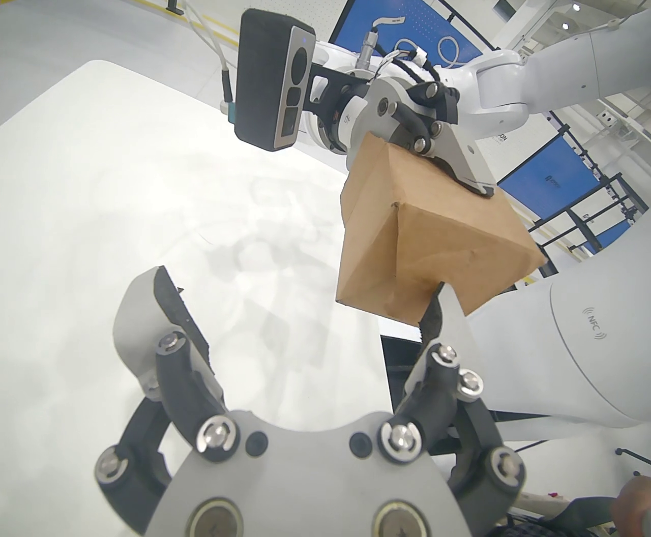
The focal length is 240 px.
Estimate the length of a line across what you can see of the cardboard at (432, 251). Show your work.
Actual size ≈ 8.5 cm
Endpoints: (403, 322), (460, 185)
Size in pixels = √((460 − 403)² + (322 − 185)²) = 148 px
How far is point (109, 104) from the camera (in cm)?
37.2
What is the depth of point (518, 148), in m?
2.924
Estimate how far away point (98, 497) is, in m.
0.172
